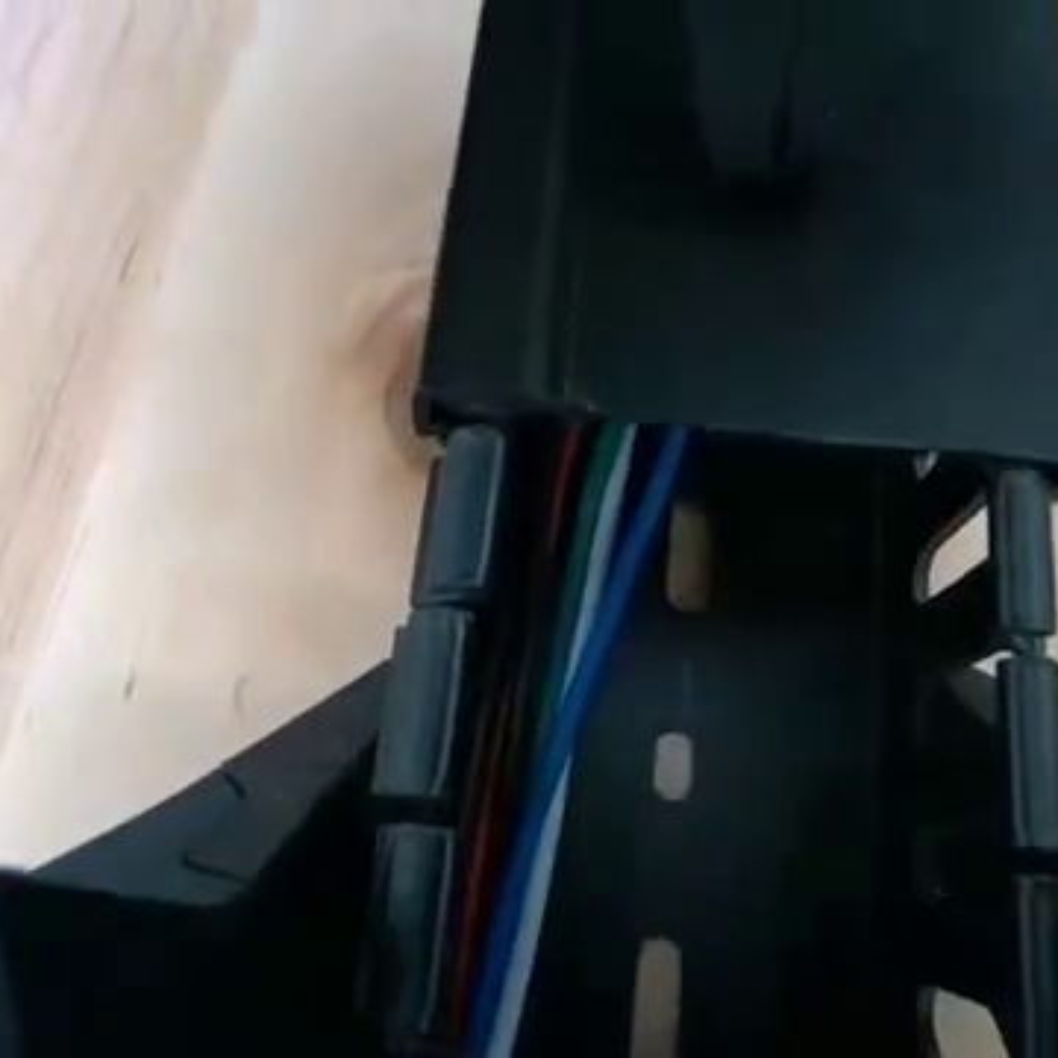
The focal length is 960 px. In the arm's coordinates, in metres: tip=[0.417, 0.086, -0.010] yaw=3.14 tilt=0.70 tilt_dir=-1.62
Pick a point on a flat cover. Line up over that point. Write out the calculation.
Flat cover: pixel (762, 265)
Going straight down, the gripper lands at: (684, 705)
Gap right in the image ~ 0.002 m
Gap up in the image ~ 0.027 m
Image right, in the arm's axes = (cos(yaw), sin(yaw)) = (cos(3.14), sin(3.14)) = (-1.000, 0.002)
Image up, in the arm's axes = (-sin(yaw), cos(yaw)) = (-0.002, -1.000)
Move = gap right * image right + gap up * image up = 0.002 * (-1.000, 0.002) + 0.027 * (-0.002, -1.000) = (-0.002, -0.027) m
Target = tip + move = (0.417, 0.086) + (-0.002, -0.027) = (0.415, 0.059) m
Distance to move = sqrt((-0.002)**2 + (-0.027)**2) = 0.027 m
Lined up before the move (within 0.02 m)? 0.027 >= 0.02, so no
